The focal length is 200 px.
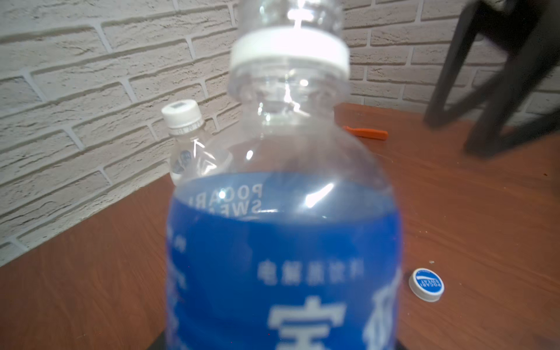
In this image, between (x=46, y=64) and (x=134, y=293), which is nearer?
(x=134, y=293)

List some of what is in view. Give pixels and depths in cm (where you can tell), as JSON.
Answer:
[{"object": "blue cap", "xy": [426, 285], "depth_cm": 22.6}, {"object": "blue-labelled bottle", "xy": [284, 258]}]

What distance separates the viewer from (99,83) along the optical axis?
410 mm

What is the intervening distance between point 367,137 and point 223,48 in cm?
46.4

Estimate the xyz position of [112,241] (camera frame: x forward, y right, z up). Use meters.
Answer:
(0.372, -0.309, -0.108)

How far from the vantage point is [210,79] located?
0.565 metres

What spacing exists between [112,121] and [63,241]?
25.1 cm

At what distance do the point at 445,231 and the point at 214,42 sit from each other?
647 mm

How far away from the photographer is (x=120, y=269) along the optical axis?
32.3 cm

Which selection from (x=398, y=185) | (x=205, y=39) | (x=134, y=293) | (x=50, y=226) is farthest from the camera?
(x=205, y=39)

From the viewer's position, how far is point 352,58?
0.666 meters

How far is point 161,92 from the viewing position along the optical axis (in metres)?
0.493

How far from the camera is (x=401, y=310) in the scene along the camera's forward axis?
220 millimetres

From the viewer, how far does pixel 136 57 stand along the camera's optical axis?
438mm

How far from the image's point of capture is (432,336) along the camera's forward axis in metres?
0.200

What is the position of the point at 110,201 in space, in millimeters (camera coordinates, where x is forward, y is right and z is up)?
(489, -412, -49)

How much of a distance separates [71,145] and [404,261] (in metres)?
0.641

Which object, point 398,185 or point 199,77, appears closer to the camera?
point 398,185
